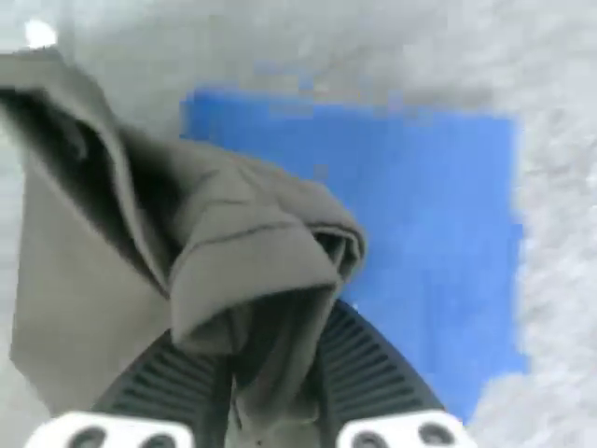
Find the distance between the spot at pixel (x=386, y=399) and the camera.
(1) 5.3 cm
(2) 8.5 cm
2
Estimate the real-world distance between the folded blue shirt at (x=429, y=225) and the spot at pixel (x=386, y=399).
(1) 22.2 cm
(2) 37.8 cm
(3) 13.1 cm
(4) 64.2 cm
3
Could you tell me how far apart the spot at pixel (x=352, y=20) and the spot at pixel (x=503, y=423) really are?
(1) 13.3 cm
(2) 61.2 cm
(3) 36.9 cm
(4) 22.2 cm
4
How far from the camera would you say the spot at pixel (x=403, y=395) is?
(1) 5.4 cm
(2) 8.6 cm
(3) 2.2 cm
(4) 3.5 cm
2
